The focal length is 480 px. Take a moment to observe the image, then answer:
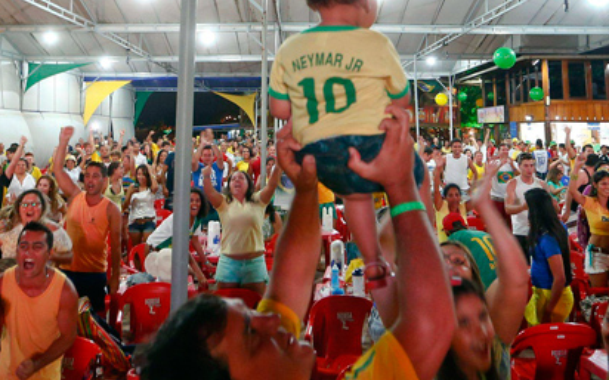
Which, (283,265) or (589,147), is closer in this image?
(283,265)

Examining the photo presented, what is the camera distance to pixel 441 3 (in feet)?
40.7

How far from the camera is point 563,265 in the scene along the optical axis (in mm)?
3431

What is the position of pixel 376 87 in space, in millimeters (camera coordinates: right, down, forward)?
(187, -263, 1240)

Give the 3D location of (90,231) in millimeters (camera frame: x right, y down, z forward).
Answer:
(-1732, 340, 4042)

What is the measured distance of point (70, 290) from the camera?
2782mm

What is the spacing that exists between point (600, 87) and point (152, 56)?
17849 mm

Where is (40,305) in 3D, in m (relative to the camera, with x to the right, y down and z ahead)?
(-1.40, 0.62, 2.66)

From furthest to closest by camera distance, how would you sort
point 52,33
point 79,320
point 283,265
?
1. point 52,33
2. point 79,320
3. point 283,265

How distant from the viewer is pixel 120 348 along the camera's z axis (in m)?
3.10

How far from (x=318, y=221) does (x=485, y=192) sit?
0.68 meters

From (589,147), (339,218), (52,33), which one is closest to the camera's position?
(339,218)

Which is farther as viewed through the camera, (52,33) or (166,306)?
(52,33)

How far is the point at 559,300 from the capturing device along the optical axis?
3.48 m

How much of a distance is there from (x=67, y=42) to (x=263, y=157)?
40.2ft

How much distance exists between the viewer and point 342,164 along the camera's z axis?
1147 mm

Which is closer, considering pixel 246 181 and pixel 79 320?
pixel 79 320

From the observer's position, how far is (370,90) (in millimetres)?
1229

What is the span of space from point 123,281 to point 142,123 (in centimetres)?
2529

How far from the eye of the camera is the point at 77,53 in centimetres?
1716

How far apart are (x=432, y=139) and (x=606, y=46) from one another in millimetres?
8013

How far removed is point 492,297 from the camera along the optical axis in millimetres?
1606

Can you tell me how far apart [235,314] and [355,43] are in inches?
30.1
